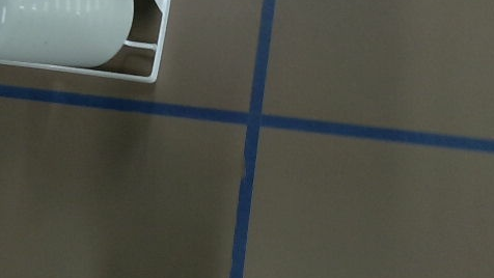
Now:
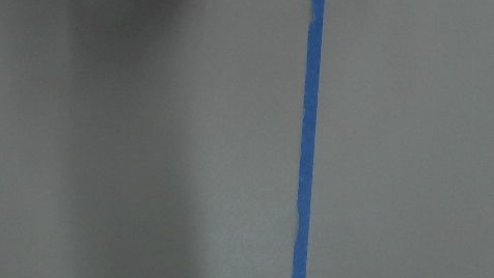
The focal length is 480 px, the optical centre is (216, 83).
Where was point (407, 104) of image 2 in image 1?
[331, 264]
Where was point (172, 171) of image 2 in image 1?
out of view
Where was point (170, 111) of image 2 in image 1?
[105, 253]
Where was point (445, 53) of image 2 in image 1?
[367, 216]
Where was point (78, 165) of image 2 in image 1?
out of view
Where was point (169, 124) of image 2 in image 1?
[102, 267]
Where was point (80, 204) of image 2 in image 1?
out of view
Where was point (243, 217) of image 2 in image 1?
out of view
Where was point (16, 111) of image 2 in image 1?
out of view
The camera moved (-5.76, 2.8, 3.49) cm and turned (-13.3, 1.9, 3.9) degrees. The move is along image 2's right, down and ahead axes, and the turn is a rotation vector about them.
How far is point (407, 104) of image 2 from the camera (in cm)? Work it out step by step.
Match in image 1: (331, 264)
Lens distortion: small
Corrected for the turn = (331, 264) rotated by (13.3, -1.9, -3.9) degrees = (316, 137)
Shift in x = 316 - 407 = -91 px
Pixels from centre = 316 - 216 = 100 px
Depth = (focal length · move right - pixels from centre · move ahead) / shift = (480 · (-5.76) - 100 · 3.49) / (-91) = (-2764.8 - 349) / (-91) = -3113.8 / (-91) = 34.2 cm
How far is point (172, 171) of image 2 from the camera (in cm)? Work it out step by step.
Match in image 1: out of view, so can't triangulate
Estimated depth ≈ 35.1 cm
